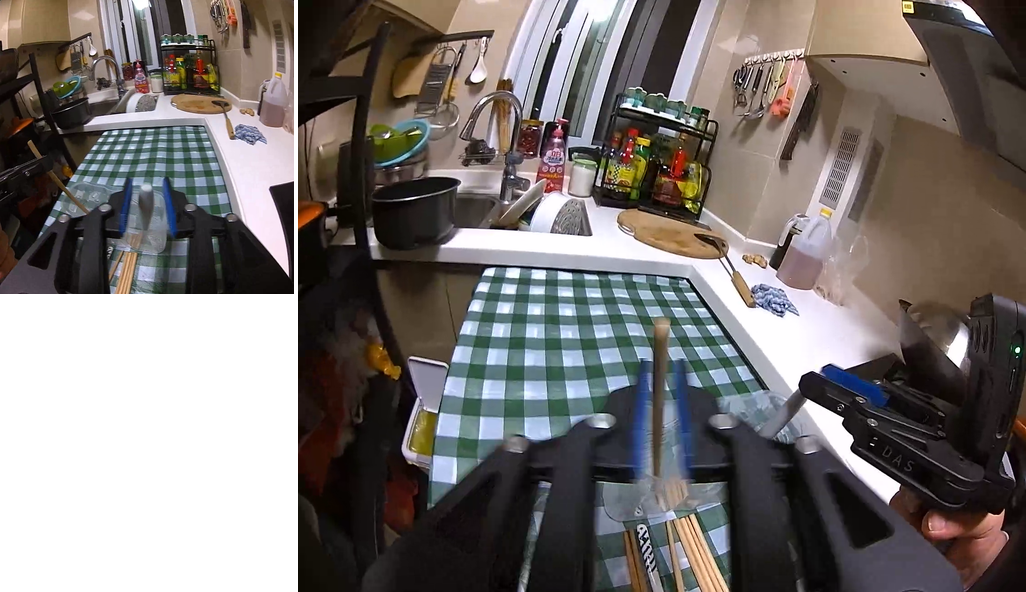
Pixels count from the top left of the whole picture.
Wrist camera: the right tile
estimated depth of the green-checked cloth at (553, 327) (m) ... 0.432
the spot at (613, 269) vs the spot at (470, 394) farther ... spot at (613, 269)
the spot at (634, 135) camera depth (m) ... 0.861
the spot at (703, 232) distance to camera (m) ... 0.869
depth at the spot at (850, 272) (m) ... 0.688
the spot at (521, 79) camera depth (m) ... 0.775
